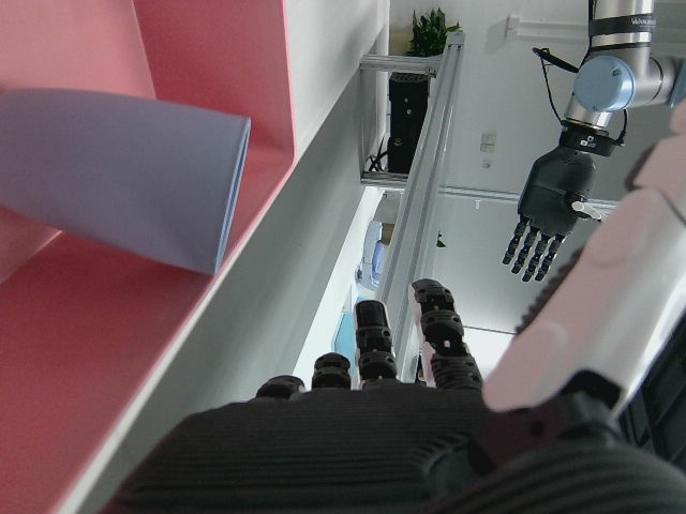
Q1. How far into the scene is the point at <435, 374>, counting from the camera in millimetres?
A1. About 181mm.

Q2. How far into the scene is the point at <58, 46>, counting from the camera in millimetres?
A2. About 272mm.

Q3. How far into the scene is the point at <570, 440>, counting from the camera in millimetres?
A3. About 72mm.

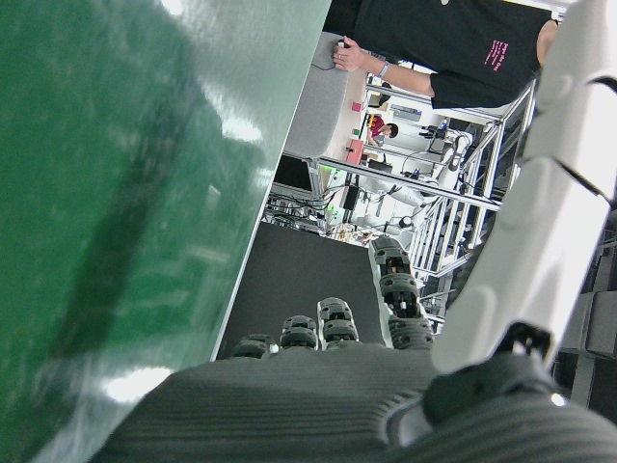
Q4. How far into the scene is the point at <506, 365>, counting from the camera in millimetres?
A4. About 70mm.

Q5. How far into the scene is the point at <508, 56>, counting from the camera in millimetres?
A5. About 1514mm.

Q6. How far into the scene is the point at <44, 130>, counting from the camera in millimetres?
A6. About 78mm.

